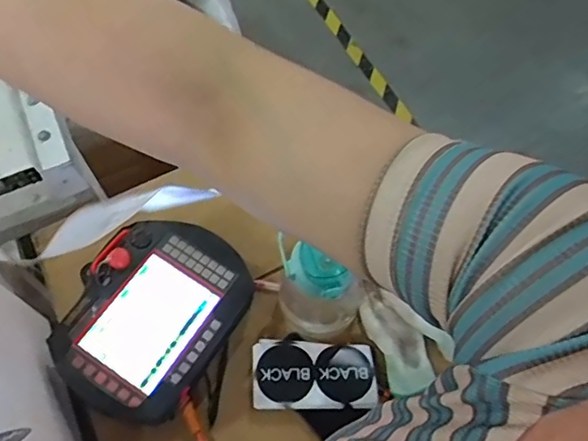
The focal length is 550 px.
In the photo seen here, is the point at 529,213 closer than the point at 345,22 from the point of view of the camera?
Yes

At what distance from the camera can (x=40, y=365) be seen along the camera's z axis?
739 mm

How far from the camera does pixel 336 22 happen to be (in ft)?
6.461

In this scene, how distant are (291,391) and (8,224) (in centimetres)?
57.9

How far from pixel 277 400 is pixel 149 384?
17.7 cm

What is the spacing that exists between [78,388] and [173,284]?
187mm

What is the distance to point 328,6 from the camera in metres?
1.981

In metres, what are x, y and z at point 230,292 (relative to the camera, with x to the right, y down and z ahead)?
(-0.092, 0.104, 0.789)

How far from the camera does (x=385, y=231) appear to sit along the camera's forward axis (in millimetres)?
228

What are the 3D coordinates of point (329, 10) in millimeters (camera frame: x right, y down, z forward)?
(125, -746, 1948)

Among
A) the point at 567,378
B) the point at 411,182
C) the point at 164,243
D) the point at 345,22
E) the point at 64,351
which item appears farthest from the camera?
the point at 345,22

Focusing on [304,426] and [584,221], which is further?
[304,426]

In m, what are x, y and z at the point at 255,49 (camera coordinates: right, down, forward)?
(-0.019, -0.086, 0.275)

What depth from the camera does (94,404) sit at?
726 millimetres

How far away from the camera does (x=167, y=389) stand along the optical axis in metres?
0.734

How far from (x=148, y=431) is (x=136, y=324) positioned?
0.492ft

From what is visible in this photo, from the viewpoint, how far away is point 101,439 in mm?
767

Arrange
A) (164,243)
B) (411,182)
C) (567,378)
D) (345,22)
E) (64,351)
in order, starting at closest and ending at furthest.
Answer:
(567,378) < (411,182) < (64,351) < (164,243) < (345,22)

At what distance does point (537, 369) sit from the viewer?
195mm

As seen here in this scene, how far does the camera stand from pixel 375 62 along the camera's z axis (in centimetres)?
184.9

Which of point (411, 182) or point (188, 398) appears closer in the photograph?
point (411, 182)

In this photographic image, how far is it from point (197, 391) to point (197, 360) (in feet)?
0.201

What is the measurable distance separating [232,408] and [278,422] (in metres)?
0.069
